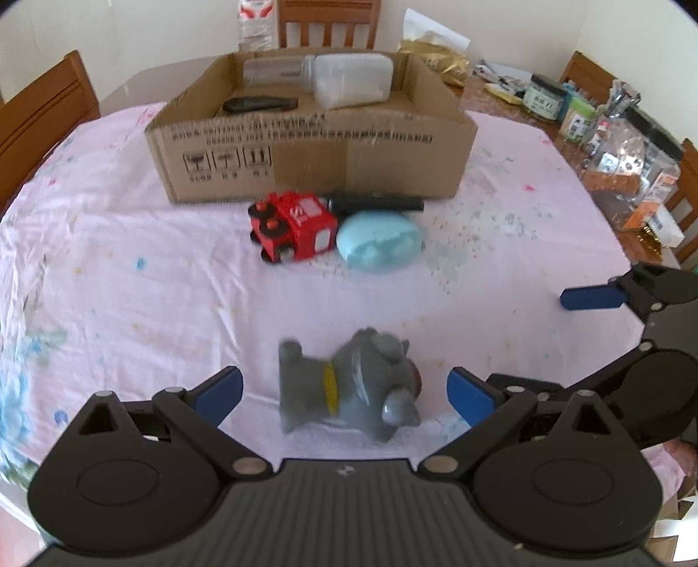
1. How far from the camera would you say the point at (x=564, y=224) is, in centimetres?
27.5
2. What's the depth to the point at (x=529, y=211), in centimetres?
27.8
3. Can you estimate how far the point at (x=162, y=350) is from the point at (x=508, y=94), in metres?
0.653
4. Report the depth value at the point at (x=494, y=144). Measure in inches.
13.8
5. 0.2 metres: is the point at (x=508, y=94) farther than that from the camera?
Yes
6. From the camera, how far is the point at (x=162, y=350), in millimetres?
177
